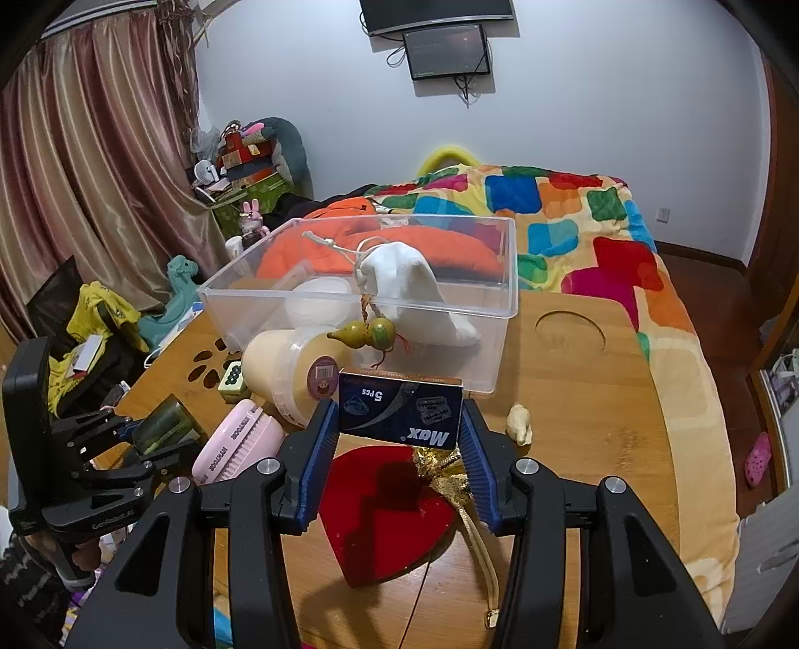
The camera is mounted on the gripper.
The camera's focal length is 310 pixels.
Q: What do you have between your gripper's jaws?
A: A small dark blue box
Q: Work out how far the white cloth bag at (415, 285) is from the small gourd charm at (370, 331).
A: 38mm
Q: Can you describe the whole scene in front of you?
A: A wooden table in a bedroom holds a clear plastic bin, a jar lying on its side, a red heart-shaped item and other small things. Behind it is a bed with a colorful patchwork-patterned cover, with screens mounted on the wall beyond and curtains to the left. Another black gripper, held by a person's hand, is visible at the left.
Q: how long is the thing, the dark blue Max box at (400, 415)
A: 47mm
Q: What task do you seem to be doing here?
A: I seem to be picking up and moving small items on a cluttered table, perhaps to put them in the clear bin.
